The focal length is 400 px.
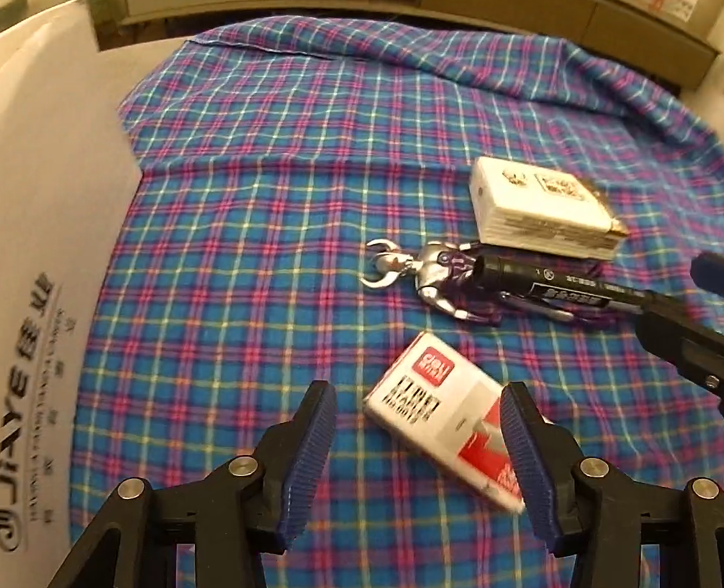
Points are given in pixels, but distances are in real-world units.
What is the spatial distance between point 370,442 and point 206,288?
100 millimetres

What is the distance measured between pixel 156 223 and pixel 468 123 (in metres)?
0.205

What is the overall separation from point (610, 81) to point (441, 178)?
19.3 cm

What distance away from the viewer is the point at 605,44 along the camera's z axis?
97.7 centimetres

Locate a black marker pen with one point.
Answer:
(554, 283)

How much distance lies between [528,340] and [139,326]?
7.04 inches

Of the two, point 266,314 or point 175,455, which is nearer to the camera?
point 175,455

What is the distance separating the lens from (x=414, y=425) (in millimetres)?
133

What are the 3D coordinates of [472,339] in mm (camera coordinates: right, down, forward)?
(47, 20, 165)

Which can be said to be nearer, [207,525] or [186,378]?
[207,525]

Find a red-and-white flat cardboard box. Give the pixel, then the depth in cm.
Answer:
(443,412), 13.6 cm

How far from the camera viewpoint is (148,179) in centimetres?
21.0

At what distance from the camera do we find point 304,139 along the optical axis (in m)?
0.228

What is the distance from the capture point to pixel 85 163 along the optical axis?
14.4 cm

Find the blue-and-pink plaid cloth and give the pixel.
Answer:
[305,184]

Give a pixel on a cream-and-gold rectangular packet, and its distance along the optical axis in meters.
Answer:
(537, 210), 0.161 meters

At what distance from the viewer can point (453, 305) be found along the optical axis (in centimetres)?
16.7

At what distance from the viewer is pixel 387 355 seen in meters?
0.161

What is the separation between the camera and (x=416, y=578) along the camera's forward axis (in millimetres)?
116

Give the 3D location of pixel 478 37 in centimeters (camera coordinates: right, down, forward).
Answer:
(9.7, -22.9, 28.7)

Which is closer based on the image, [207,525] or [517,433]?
[207,525]
